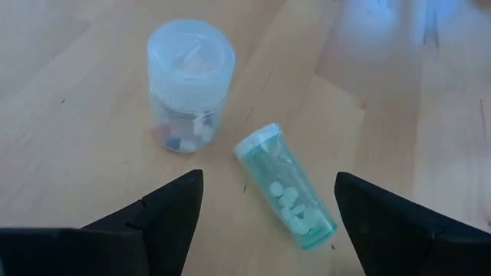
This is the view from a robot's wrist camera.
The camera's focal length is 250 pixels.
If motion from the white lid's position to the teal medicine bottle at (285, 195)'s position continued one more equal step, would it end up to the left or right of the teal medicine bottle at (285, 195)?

right

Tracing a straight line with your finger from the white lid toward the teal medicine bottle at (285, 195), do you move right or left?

right

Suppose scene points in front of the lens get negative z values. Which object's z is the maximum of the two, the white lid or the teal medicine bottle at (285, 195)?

the white lid

